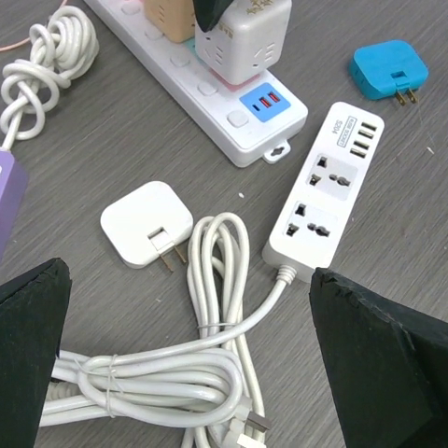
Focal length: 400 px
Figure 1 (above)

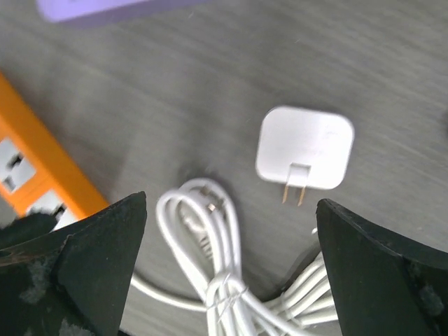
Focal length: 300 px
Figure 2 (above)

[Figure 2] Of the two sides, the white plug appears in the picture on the right.
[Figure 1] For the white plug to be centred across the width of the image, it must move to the right.
